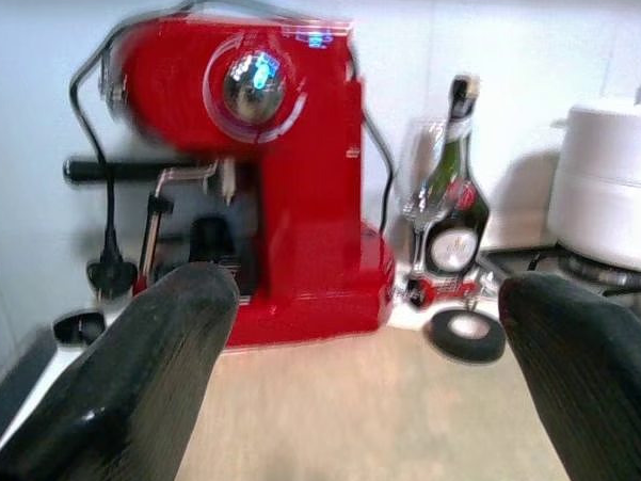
- Give the depth of the glossy red plastic coffee machine seen at (251, 193) relative to the camera. [centimetres] Leave out the unit.
= 40.0
- How far off is point (257, 263) from whoever took this picture? [centimetres] Leave out the unit.
= 41.8
- How far does point (275, 277) sit from the glossy red plastic coffee machine seen at (251, 193)? [centimetres] Leave out the unit.
= 8.0
- How much depth separates point (603, 358) from point (399, 341)? [centimetres] Leave out the unit.
= 35.7
- So how far away from us is point (206, 84) in this picture? [centimetres] Leave out the unit.
= 31.8
- In terms of distance to the camera, which is greater: point (163, 301) or point (449, 27)?
= point (449, 27)
- Distance from point (257, 263) to point (449, 27)? [centimetres] Leave out the unit.
= 37.5
- what's the real distance point (206, 84) to point (603, 358)
[centimetres] Leave out the unit.
= 31.1
